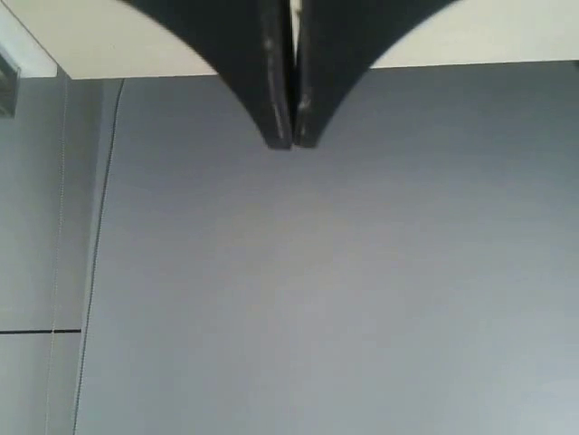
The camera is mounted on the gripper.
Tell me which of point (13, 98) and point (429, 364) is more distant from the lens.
point (429, 364)
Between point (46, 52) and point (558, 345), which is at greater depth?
point (558, 345)
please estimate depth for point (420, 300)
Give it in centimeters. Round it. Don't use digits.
eighty-six centimetres
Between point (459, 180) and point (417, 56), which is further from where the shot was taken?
point (459, 180)
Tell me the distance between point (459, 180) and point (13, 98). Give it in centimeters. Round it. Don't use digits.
eighty-two centimetres
